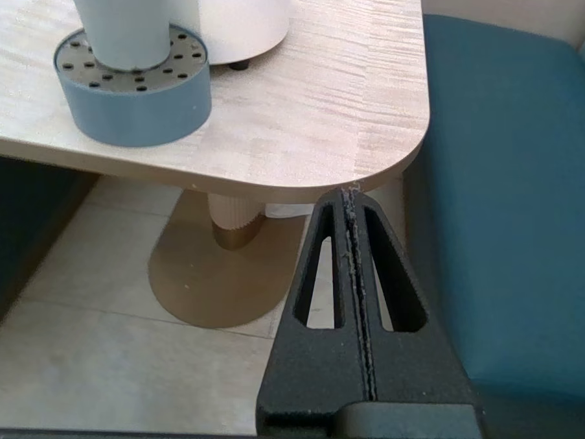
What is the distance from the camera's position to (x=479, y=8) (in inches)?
52.48

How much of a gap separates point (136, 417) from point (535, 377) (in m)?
0.770

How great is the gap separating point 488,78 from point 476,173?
1.264 feet

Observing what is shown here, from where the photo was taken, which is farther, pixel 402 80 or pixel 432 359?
pixel 402 80

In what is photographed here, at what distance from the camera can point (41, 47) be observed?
0.431 meters

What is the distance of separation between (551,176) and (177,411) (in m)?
0.913

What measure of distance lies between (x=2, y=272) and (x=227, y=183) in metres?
0.849

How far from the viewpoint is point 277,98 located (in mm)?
397

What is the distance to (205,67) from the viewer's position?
0.341 meters

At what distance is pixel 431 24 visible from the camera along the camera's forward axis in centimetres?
121.5

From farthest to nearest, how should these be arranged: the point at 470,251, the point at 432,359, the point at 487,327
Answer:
the point at 470,251
the point at 487,327
the point at 432,359

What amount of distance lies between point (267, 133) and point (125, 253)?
0.920 m

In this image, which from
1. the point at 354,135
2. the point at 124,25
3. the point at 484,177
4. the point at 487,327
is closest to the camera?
the point at 124,25

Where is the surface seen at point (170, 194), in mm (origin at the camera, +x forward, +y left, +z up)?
(1315, 382, 80)

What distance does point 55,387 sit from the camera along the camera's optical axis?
3.004 ft

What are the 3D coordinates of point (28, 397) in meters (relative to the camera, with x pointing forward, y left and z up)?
(0.898, 0.565, -0.379)

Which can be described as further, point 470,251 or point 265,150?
point 470,251

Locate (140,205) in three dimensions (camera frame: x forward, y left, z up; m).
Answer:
(1.271, 0.459, 0.042)

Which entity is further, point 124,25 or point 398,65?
point 398,65

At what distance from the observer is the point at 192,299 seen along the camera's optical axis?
108.1cm

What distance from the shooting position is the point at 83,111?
32.2 centimetres

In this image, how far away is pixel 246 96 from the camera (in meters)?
0.396

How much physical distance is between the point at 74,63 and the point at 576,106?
3.526 ft
